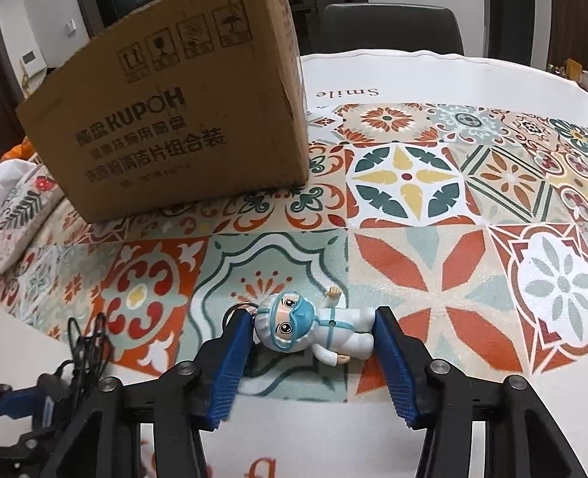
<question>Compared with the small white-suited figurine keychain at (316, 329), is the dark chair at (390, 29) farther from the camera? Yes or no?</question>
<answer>yes</answer>
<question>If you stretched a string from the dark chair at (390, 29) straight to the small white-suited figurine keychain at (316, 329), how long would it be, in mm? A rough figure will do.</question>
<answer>747</answer>
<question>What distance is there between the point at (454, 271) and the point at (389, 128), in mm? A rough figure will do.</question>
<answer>160</answer>
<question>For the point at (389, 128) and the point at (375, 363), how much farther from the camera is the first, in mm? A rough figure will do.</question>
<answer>124</answer>
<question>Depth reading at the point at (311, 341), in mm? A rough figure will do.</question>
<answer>109</answer>
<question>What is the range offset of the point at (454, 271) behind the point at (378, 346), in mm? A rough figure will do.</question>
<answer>29</answer>
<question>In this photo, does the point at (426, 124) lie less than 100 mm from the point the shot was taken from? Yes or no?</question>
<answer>no</answer>
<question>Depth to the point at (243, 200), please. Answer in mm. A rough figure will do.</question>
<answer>204</answer>
